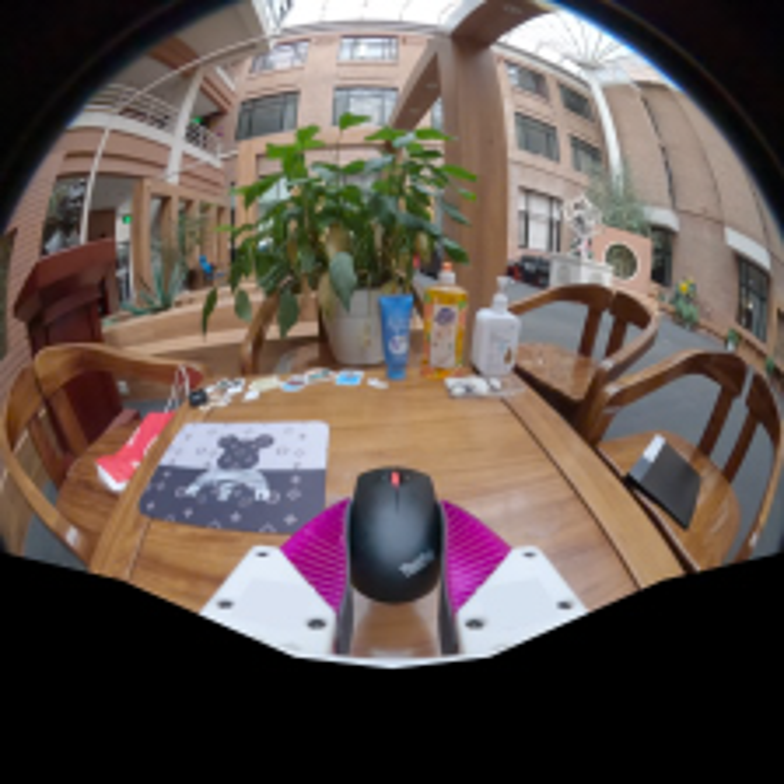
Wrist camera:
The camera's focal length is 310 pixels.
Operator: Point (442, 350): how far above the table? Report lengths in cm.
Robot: 5.6
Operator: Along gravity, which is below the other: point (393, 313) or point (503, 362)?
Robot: point (503, 362)
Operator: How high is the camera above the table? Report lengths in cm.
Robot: 25.9
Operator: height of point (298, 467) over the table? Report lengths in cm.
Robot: 0.0
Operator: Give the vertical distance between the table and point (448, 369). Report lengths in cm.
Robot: 1.9
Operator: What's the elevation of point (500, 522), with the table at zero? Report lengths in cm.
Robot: 0.0
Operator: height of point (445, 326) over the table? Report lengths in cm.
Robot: 10.4
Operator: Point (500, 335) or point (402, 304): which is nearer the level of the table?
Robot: point (500, 335)
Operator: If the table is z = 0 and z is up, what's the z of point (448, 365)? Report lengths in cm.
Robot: 2.5
